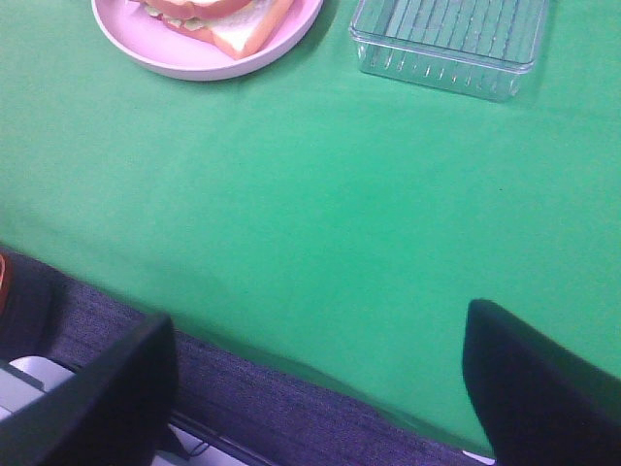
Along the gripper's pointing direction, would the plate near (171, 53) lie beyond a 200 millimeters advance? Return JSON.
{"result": true}
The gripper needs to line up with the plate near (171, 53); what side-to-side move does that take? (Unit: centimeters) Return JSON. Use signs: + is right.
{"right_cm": -11.8}
